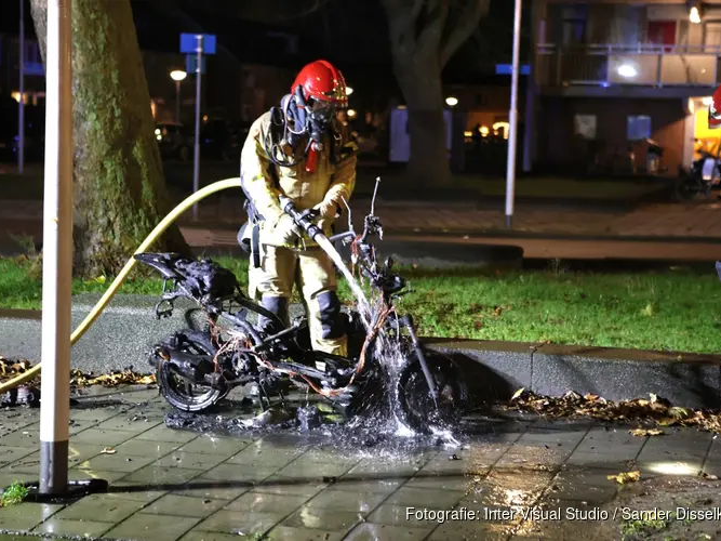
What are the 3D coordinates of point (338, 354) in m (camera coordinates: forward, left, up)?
(7.36, 0.14, -0.53)

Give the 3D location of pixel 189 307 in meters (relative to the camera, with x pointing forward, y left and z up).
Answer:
(8.24, 1.21, -0.26)

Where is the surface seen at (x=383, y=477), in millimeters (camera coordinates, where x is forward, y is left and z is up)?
(6082, -119, -1083)

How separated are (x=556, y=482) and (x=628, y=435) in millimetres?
1117

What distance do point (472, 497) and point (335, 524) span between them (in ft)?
2.62

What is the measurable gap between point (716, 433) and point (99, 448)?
367cm

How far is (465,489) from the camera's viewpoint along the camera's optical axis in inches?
232

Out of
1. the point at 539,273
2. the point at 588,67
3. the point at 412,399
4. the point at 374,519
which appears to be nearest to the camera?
the point at 374,519

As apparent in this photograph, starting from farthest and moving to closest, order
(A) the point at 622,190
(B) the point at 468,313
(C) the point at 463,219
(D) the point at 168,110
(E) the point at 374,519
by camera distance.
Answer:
(D) the point at 168,110 → (A) the point at 622,190 → (C) the point at 463,219 → (B) the point at 468,313 → (E) the point at 374,519

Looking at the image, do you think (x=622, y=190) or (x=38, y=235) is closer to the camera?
(x=38, y=235)

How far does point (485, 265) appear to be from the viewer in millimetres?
13698

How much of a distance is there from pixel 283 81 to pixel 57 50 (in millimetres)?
51742

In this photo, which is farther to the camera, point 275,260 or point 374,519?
point 275,260

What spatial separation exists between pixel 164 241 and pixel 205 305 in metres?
3.84

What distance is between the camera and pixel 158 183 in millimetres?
11288

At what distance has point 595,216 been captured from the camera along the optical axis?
80.7 feet

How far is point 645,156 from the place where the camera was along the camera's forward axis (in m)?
39.7

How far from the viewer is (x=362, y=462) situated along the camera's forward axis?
20.9 ft

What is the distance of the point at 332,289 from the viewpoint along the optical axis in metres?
7.38

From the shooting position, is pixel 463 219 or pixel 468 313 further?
pixel 463 219

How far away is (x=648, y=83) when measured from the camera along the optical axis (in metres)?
37.8

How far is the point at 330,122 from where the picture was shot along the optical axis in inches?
277

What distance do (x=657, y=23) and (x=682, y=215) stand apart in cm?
1612
